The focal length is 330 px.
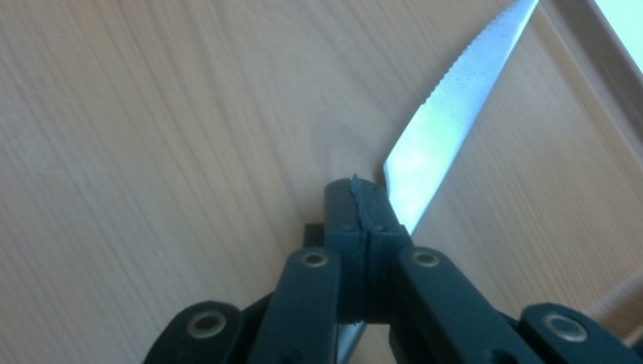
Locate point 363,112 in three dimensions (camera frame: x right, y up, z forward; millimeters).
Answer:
(16, 26, 123)

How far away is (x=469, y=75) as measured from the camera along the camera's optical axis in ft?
0.425

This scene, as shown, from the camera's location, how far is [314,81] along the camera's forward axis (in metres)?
0.122

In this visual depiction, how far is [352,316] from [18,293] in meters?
0.100

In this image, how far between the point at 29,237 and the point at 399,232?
110 millimetres

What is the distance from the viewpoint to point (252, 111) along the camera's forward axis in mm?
117

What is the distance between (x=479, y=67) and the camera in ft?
0.429

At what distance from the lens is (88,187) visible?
10.5cm

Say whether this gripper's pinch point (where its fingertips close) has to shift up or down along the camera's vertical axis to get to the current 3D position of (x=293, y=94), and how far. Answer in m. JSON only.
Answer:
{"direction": "up", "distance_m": 0.038}

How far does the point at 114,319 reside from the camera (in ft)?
0.329

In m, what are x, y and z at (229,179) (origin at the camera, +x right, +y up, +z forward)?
(-0.031, 0.001, 0.112)

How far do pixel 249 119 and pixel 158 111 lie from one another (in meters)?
0.031

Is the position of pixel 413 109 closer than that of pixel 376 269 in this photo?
No

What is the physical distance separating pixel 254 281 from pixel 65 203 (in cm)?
6.4

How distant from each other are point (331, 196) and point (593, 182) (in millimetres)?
117

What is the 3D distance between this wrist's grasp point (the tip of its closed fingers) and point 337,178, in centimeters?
1.0

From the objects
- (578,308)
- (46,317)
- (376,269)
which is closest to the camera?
(376,269)

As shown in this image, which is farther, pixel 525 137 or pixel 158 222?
pixel 525 137

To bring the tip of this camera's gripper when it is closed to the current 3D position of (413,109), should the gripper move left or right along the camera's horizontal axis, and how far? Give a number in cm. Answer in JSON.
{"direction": "right", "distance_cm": 2.7}

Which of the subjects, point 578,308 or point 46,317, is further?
point 578,308

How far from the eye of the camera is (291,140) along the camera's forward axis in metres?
0.117

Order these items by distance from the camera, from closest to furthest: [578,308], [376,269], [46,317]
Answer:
1. [376,269]
2. [46,317]
3. [578,308]

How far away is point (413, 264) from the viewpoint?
0.067m

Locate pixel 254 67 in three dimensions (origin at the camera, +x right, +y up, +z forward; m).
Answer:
(-0.024, 0.041, 0.119)

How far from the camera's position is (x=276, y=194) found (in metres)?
0.113

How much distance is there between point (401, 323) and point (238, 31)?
110mm

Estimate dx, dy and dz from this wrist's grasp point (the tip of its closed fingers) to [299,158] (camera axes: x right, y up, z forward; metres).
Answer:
(-0.016, 0.015, 0.004)
